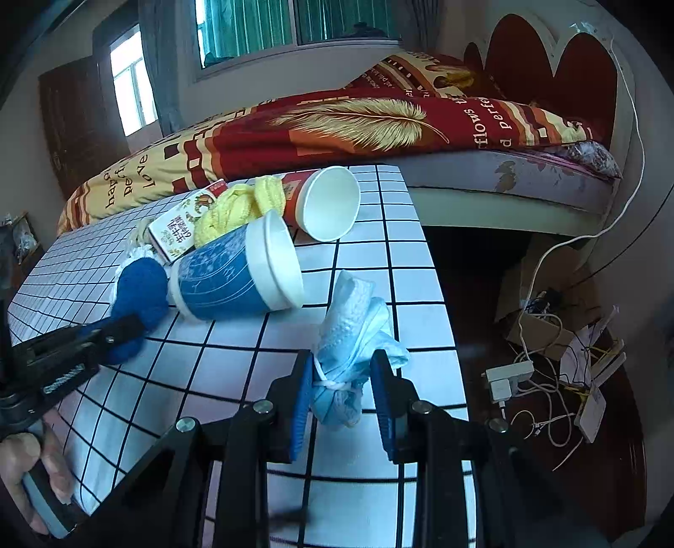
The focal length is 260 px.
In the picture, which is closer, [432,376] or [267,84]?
[432,376]

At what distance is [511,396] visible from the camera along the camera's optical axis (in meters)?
0.477

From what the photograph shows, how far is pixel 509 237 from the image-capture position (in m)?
0.723

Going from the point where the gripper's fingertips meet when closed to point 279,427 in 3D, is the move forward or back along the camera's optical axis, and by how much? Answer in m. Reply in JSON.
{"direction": "back", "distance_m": 0.059}

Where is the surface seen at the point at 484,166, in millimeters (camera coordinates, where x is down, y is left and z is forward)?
(-254, -297, 429)

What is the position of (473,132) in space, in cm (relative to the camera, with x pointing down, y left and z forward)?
(-30.3, -25.6, 37.9)

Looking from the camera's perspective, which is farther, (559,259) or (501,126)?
(559,259)

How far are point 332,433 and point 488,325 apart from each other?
0.684m

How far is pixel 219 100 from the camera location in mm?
1415

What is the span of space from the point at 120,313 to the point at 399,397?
20.1cm

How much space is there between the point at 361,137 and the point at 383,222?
0.808ft

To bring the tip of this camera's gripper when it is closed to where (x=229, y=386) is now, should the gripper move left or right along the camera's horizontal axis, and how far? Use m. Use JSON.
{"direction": "left", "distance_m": 0.071}

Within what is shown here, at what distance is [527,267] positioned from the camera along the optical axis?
0.660m

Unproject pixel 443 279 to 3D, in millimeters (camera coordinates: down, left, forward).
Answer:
(-36, -339, 800)

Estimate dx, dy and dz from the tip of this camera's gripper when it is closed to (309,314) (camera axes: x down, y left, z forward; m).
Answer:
(-0.020, 0.023, 0.052)

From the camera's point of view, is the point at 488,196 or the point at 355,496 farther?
the point at 488,196

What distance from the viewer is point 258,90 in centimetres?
139.6

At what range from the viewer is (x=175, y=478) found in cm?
4.1

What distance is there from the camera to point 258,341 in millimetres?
169

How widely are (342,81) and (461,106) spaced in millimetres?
1455

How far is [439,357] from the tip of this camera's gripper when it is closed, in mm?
61

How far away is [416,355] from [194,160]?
550 mm

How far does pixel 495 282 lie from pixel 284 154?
753 millimetres

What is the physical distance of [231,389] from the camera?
144 mm

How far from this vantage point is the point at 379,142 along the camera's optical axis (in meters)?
0.403

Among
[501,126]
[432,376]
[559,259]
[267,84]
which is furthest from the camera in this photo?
[267,84]

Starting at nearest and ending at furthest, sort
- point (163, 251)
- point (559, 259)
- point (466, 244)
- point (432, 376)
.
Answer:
point (432, 376) → point (163, 251) → point (559, 259) → point (466, 244)
